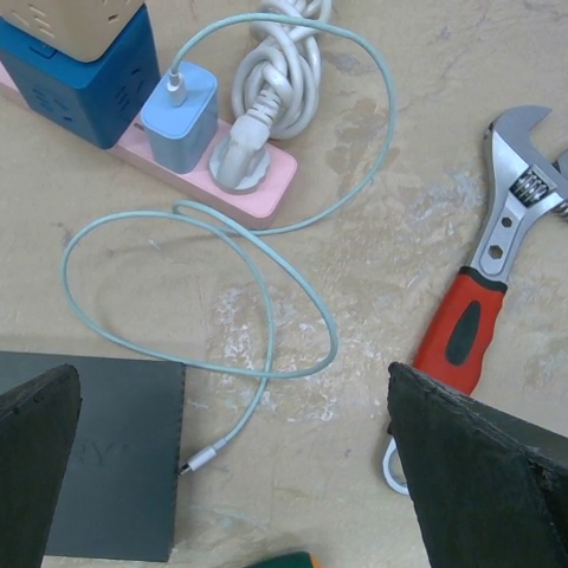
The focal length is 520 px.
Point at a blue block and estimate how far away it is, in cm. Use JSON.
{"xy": [180, 127], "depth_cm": 25.5}
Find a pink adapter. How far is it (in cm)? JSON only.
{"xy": [250, 207], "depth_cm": 29.2}
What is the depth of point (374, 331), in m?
0.304
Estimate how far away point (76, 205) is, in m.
0.318
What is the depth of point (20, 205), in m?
0.318
